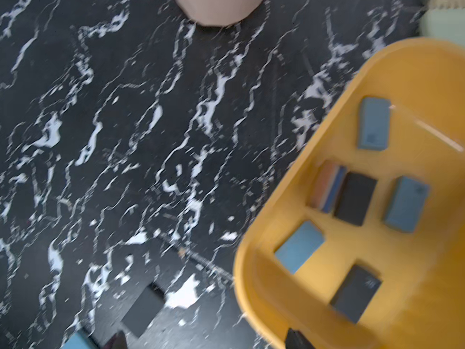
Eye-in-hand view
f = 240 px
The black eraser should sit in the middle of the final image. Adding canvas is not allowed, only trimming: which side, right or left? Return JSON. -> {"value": "right"}
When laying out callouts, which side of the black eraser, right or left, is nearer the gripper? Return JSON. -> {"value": "right"}
